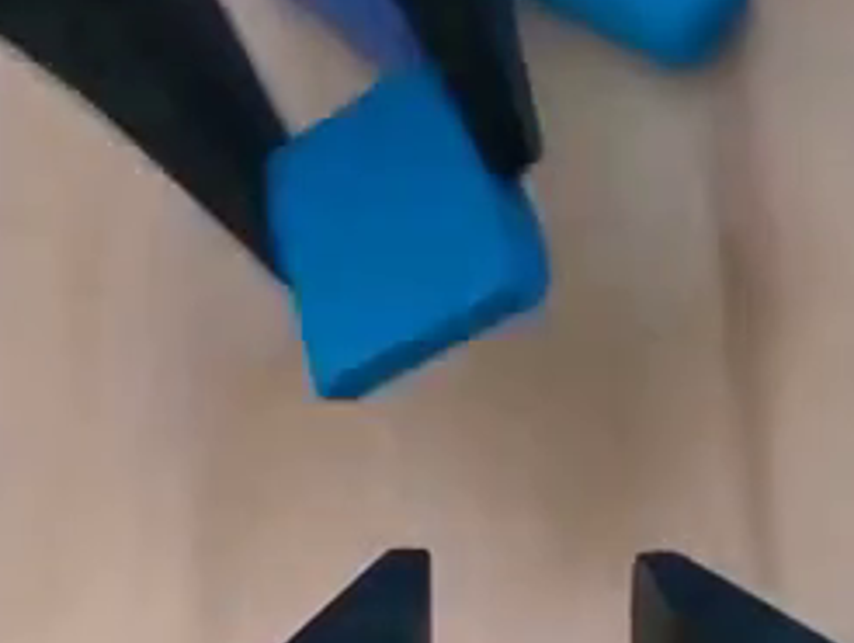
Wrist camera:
For my lab report, what is the width of the blue square block near 407,241?
[a] 2.9 centimetres [b] 4.2 centimetres [c] 8.7 centimetres [d] 6.0 centimetres
Answer:
a
Depth estimate for the blue square block near 407,241, please.
[a] 13.7 centimetres [b] 26.1 centimetres [c] 7.2 centimetres [d] 3.8 centimetres
Answer:
a
